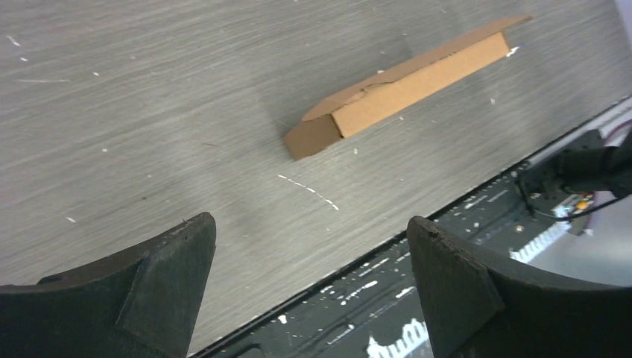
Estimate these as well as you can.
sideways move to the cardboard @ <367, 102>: right: 4 cm
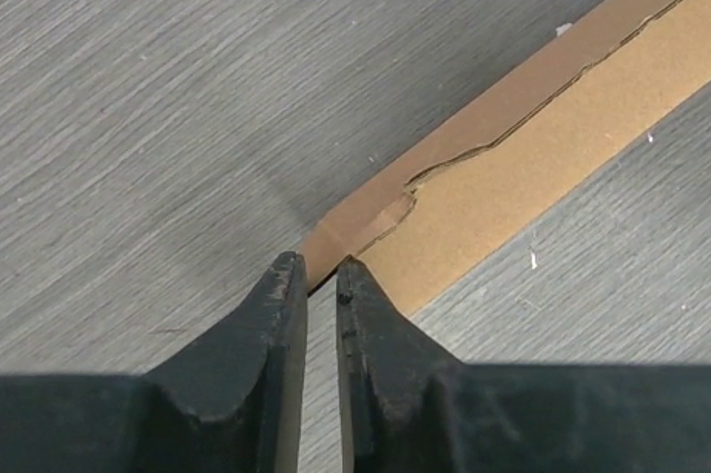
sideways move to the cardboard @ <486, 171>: right: 4 cm
